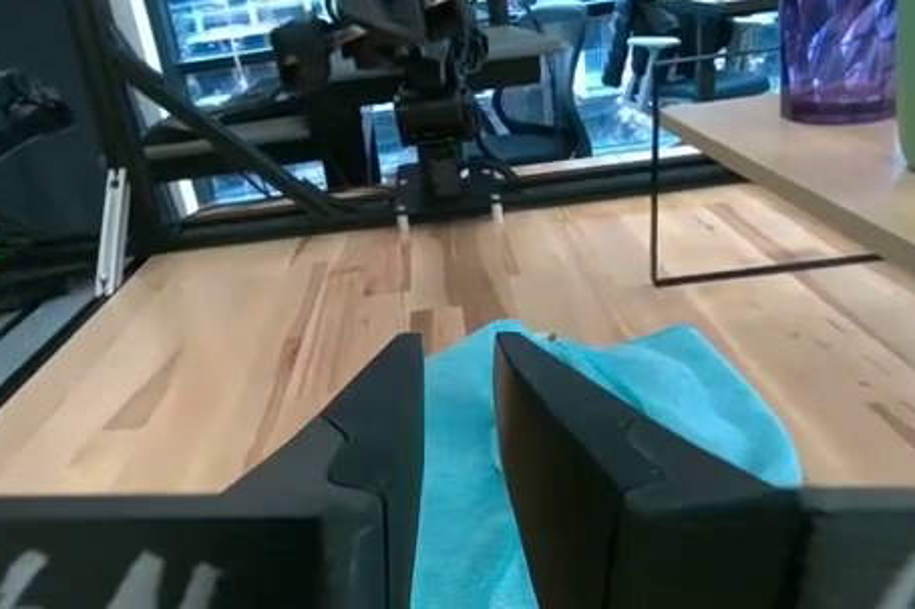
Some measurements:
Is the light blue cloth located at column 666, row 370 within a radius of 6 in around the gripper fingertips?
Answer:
no
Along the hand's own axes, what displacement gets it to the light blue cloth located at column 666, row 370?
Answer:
right 5.5 in, down 5.6 in, forward 9.0 in
